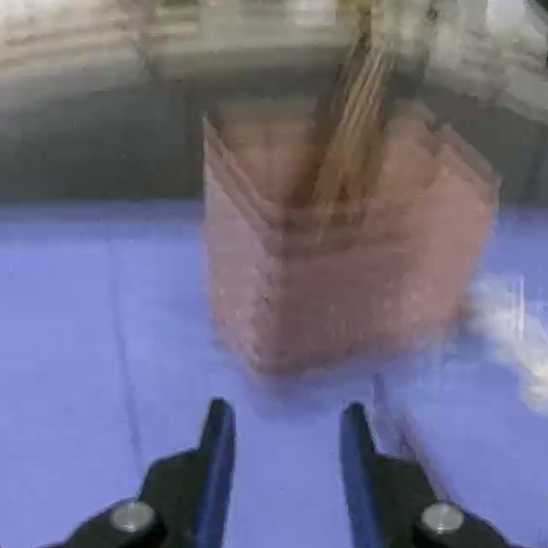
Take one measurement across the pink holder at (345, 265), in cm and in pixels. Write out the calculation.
Physical size ≈ 17.3 cm
Opposite edges: (203, 239), (487, 239)
Size in pixels = 487 - 203 = 284 px
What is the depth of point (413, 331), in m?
0.332
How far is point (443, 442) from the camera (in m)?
0.282
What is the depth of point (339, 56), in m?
0.864
